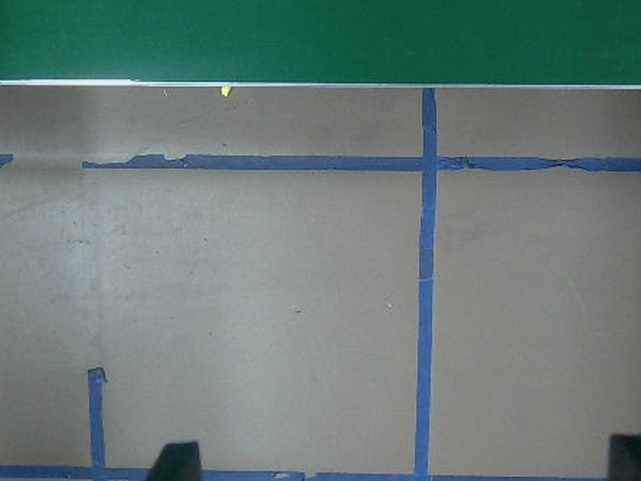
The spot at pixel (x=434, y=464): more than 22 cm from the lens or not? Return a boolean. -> True
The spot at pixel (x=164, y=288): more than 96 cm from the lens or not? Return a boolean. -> False
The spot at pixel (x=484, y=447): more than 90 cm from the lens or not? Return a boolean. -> False
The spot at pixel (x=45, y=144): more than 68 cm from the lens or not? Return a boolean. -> False
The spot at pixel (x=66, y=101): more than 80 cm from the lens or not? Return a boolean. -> False
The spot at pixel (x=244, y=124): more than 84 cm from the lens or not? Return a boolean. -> False
